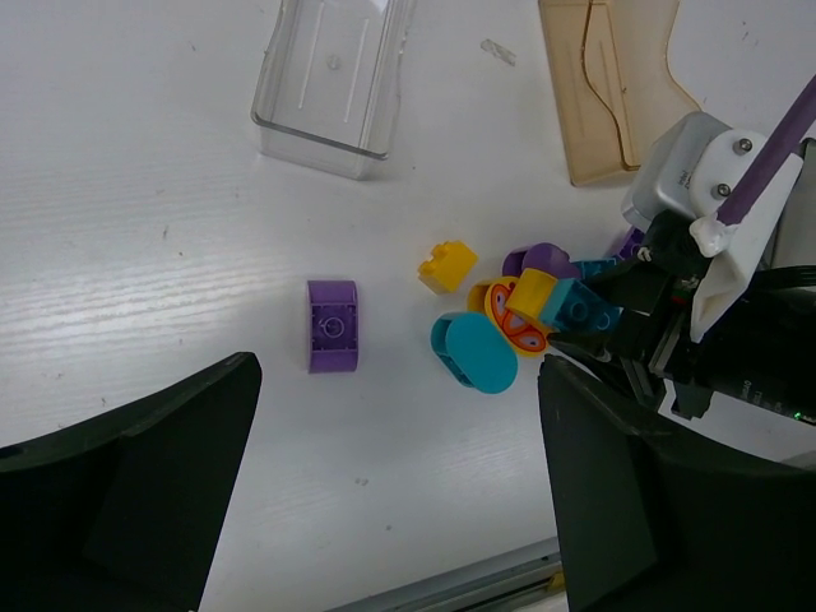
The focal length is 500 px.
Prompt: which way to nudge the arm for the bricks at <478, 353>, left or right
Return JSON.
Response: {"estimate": "right"}

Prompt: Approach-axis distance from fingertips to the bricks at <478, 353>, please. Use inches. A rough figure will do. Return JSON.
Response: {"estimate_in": 5}

